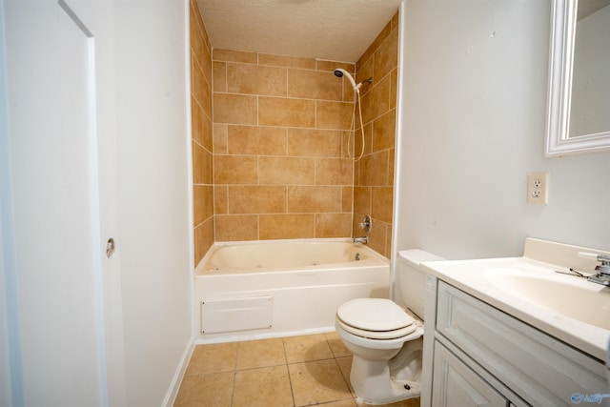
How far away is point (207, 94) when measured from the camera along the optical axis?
6.84 ft

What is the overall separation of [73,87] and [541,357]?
1.18 m

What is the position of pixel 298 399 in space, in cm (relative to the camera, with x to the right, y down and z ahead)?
(-3, 103, 124)

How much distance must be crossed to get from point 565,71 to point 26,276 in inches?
60.6

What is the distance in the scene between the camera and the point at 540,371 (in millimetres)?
505

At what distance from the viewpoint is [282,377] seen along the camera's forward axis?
138cm

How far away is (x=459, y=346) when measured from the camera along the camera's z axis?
28.1 inches

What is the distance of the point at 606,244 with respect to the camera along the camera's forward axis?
73 cm

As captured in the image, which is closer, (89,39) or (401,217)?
(89,39)

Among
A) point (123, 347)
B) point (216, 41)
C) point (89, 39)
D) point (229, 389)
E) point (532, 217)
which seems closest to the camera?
point (89, 39)

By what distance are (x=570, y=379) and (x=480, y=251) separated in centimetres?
76

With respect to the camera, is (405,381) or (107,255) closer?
(107,255)

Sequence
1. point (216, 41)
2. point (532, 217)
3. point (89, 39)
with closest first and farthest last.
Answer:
point (89, 39) < point (532, 217) < point (216, 41)

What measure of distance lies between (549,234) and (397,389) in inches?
41.8

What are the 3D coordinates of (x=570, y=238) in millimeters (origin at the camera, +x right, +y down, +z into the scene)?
(906, 120, 805)

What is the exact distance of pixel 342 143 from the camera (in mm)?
2578

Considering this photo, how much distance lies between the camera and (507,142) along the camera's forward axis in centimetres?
100

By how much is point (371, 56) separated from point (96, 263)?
2.48m

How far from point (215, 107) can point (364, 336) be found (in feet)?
7.52

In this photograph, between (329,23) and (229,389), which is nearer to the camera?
(229,389)

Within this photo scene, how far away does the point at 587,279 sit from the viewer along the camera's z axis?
689 millimetres

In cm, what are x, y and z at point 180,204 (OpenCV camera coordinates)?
(-76, 1, 143)

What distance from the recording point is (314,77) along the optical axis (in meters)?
2.46
